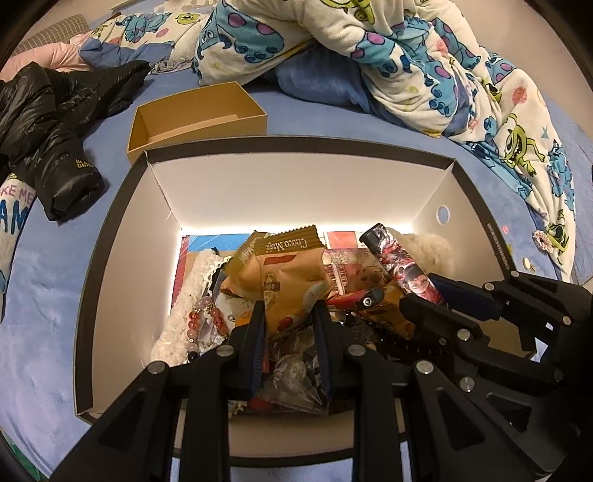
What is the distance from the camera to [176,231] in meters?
0.236

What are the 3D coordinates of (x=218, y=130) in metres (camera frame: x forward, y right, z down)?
(0.257, -0.093, -0.151)

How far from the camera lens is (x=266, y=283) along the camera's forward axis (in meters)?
0.106

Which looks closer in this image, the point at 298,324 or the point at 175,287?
the point at 298,324

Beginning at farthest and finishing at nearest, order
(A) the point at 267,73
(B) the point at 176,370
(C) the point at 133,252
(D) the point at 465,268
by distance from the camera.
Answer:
(A) the point at 267,73
(D) the point at 465,268
(C) the point at 133,252
(B) the point at 176,370

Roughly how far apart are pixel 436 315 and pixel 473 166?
20.96 inches

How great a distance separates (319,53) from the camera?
35.8 cm

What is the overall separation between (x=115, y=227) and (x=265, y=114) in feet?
0.795

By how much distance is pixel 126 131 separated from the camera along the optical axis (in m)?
0.371

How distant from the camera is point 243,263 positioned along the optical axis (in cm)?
12.3

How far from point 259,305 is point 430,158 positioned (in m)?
0.205

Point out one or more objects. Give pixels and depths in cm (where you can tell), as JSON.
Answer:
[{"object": "orange snack packet", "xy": [285, 282], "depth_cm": 10.4}, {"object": "cartoon-print blanket", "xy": [426, 67]}, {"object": "small tan open box", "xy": [200, 115], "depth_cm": 36.6}, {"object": "bead bracelet", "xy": [204, 319]}, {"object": "black jacket", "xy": [56, 111]}]

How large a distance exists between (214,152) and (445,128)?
0.576 m

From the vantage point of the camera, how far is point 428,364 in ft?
0.208

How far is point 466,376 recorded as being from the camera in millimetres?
60

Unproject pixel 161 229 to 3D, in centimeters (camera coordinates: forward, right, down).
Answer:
(20.1, -12.9, -1.8)

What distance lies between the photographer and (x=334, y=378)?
6.8 cm

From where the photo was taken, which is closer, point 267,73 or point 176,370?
point 176,370
